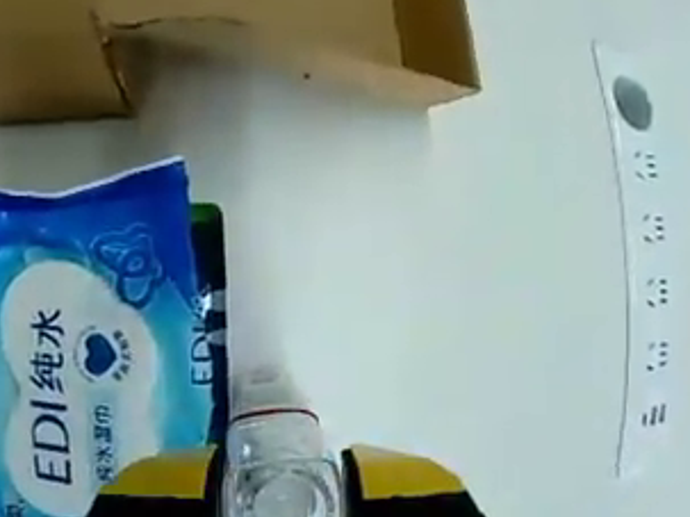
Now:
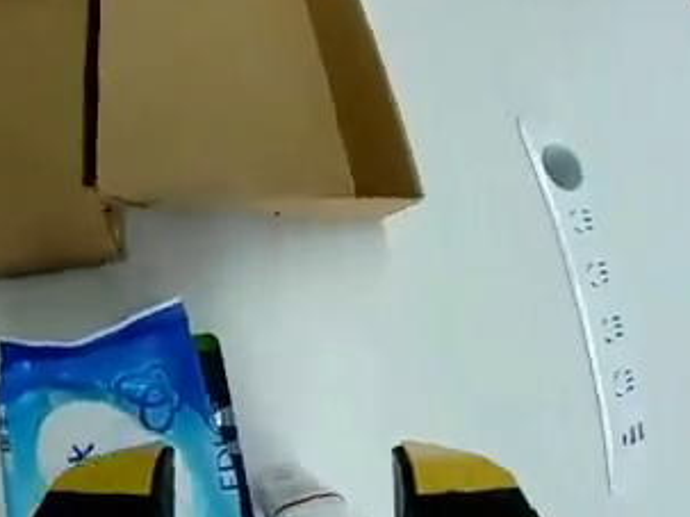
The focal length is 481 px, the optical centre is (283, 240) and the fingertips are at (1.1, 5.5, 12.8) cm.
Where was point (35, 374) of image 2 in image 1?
[12, 227]
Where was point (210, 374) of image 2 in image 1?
[204, 250]
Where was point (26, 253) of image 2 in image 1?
[19, 95]
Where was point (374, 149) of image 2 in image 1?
[429, 22]
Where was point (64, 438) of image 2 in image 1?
[32, 301]
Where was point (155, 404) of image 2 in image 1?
[136, 273]
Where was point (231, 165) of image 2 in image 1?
[262, 9]
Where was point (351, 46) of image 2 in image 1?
out of view
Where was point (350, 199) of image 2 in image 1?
[395, 70]
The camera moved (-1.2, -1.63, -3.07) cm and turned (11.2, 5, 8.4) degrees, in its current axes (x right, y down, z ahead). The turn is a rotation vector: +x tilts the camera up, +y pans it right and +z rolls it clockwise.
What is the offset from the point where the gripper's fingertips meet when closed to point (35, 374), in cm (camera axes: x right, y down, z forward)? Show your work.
Same point in image 1: (12, 227)
Lens distortion: large, but it mostly cancels out here
With the camera's turn undone = (12, 227) rotated by (-11.2, -5, -8.4) degrees = (-45, 370)
Parallax in x = -45 - 35 = -80 px
Pixels from centre = -45 - 283 = -328 px
Depth = (focal length · move right - pixels from centre · move ahead) / parallax = (481 · (-1.2) - (-328) · (-3.07)) / (-80) = (-577.2 - 1006.96) / (-80) = -1584.16 / (-80) = 19.8 cm
Right of the camera ≈ -11.6 cm
Down from the camera ≈ 6.4 cm
From the fingertips = (right, down, depth) - fingertips = (-11.6, 6.4, 19.8) - (1.1, 5.5, 12.8) = (-12.7, 0.9, 7.0) cm
Would closing now pinch that exact spot? no
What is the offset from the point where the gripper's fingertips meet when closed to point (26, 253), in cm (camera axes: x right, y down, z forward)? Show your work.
Same point in image 1: (19, 95)
Lens distortion: too large to triangulate
Depth by eye ≈ 20.8 cm
Right of the camera ≈ -12.4 cm
Down from the camera ≈ 0.7 cm
From the fingertips = (right, down, depth) - fingertips = (-12.4, 0.7, 20.8) - (1.1, 5.5, 12.8) = (-13.5, -4.8, 8.0) cm
Would closing now pinch that exact spot? no
